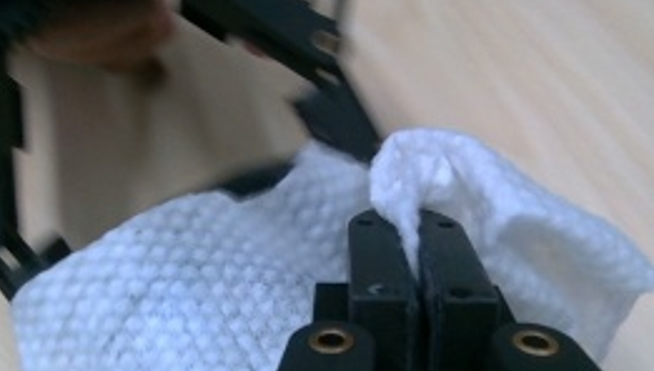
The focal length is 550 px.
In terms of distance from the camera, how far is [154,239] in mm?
98

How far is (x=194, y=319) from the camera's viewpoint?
94mm

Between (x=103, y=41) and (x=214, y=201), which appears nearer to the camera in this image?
(x=214, y=201)

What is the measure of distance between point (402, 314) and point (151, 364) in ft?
0.157

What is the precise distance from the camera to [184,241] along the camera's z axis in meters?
0.098

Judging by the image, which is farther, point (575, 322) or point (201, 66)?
point (201, 66)

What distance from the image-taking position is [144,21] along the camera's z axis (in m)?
0.168

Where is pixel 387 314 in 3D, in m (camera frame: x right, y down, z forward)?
(0.008, 0.017, 0.071)

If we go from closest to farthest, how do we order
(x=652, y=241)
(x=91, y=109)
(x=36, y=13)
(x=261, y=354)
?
(x=261, y=354)
(x=36, y=13)
(x=652, y=241)
(x=91, y=109)

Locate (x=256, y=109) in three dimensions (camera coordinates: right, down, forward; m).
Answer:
(-0.024, -0.026, 0.193)

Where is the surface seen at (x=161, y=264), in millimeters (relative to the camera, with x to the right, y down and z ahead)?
(-29, 14, 96)

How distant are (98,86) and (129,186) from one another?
5.1 cm

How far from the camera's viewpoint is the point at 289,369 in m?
0.062

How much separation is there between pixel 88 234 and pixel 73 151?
0.036m

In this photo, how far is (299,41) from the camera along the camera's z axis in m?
0.129

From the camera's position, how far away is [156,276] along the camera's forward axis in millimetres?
96

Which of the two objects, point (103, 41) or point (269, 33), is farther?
point (103, 41)

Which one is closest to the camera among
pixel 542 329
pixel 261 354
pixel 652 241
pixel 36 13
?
pixel 542 329

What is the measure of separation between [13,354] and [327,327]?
0.115 metres

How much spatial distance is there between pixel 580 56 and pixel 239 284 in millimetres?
161

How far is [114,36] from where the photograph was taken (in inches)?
6.52

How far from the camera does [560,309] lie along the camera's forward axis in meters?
0.095

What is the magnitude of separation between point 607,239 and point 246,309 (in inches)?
2.51
